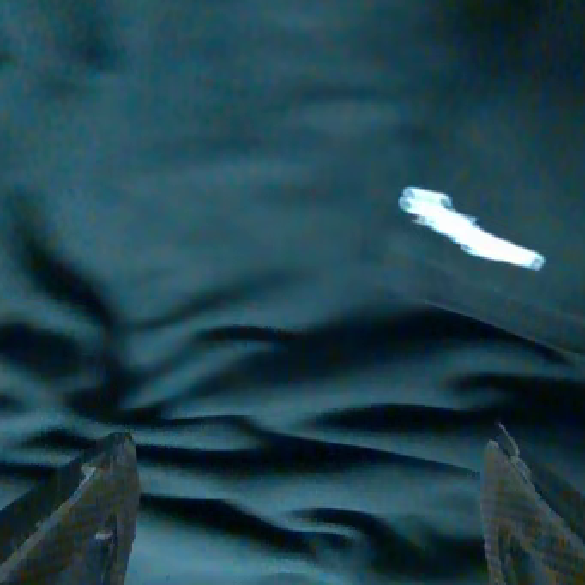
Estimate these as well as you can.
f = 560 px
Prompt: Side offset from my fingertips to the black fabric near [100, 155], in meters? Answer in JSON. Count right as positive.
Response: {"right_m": -0.089}

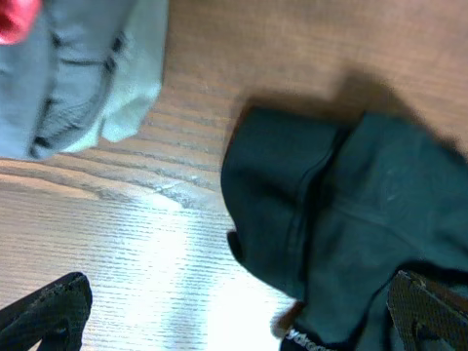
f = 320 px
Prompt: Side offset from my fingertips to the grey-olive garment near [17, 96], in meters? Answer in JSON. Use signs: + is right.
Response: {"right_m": -0.112}

